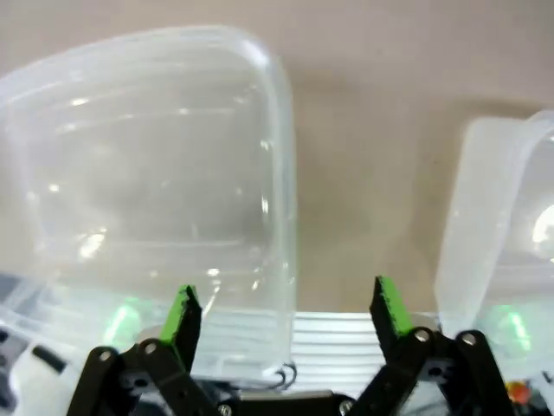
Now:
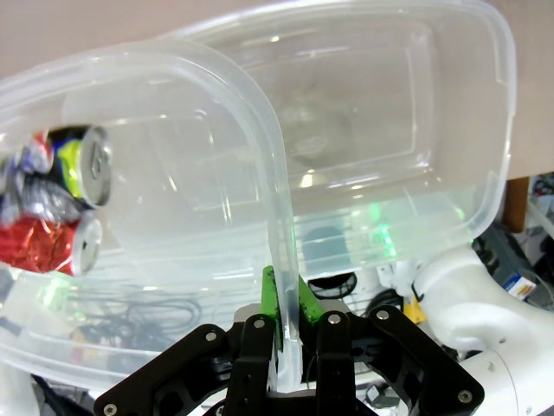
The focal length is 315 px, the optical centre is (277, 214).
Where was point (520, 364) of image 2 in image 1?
out of view
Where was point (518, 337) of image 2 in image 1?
out of view
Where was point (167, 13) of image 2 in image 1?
[524, 68]
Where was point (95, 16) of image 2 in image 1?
[453, 18]
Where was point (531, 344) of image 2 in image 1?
out of view
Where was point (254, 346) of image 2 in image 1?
on the gripper
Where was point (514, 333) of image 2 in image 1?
out of view
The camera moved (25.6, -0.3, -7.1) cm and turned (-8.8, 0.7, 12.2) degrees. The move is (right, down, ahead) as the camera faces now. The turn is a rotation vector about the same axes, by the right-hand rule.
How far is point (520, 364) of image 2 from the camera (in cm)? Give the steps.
In image 1: out of view, so can't triangulate
Depth: about 22.6 cm
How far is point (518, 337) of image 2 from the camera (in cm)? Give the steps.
In image 1: out of view, so can't triangulate
Depth: about 25.1 cm
